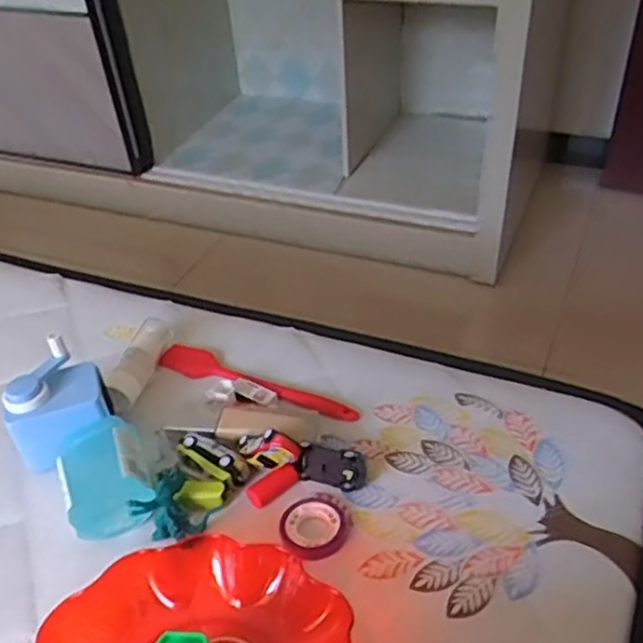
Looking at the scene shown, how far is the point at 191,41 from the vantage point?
5.497 ft

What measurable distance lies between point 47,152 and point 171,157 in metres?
0.296

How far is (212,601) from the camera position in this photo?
46.4cm

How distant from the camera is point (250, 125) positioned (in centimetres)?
181.8

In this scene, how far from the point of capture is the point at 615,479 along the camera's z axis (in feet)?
1.736

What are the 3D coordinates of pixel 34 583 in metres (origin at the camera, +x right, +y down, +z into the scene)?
(-0.206, 0.188, 0.489)

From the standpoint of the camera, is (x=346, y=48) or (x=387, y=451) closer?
(x=387, y=451)

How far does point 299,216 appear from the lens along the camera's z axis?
146.4 centimetres

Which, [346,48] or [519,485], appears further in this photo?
[346,48]

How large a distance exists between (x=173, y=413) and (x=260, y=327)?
0.480 feet

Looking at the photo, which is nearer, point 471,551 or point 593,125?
point 471,551

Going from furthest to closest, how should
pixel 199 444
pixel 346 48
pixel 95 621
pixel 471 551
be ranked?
pixel 346 48
pixel 199 444
pixel 471 551
pixel 95 621

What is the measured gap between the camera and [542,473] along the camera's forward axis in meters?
0.534

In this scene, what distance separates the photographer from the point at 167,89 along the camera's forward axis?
1689 millimetres

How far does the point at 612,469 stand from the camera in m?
0.535

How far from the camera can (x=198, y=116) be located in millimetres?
1787

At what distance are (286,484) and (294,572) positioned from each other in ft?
0.356

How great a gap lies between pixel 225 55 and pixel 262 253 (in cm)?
50.8

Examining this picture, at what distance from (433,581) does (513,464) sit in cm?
12.5

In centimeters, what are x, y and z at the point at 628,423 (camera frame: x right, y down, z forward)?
(25.3, 8.5, 57.1)

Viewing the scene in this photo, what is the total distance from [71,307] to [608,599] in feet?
1.884

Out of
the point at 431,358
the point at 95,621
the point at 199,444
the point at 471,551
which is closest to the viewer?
the point at 95,621

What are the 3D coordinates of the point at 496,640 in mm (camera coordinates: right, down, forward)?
(112, 205, 435)
